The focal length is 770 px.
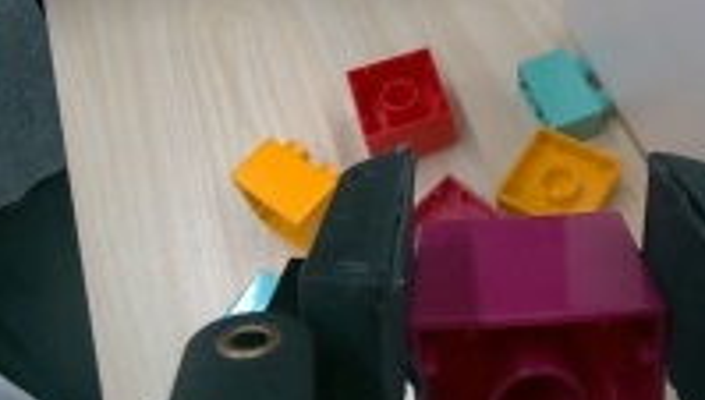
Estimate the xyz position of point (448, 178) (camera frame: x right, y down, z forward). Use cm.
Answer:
(3.3, -0.7, 25.7)

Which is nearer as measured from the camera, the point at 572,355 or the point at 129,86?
the point at 572,355

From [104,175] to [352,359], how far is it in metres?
0.252

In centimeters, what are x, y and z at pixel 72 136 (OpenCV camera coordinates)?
(-10.9, -2.6, 32.1)

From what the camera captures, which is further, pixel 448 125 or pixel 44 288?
pixel 44 288

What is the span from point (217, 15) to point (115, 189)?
0.088 m

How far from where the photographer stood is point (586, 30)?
0.254 metres

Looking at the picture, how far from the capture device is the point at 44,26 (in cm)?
131.3

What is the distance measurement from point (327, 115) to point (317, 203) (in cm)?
6.4

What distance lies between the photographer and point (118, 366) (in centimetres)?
26.6

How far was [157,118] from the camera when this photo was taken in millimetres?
316

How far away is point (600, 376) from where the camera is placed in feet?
0.306

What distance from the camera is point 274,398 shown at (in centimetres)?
6.4

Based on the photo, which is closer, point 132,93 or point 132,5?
point 132,93

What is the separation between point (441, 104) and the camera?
27.2cm

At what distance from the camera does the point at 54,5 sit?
36.3 cm

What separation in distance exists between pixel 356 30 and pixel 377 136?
0.074 metres

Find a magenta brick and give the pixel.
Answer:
(533,369)
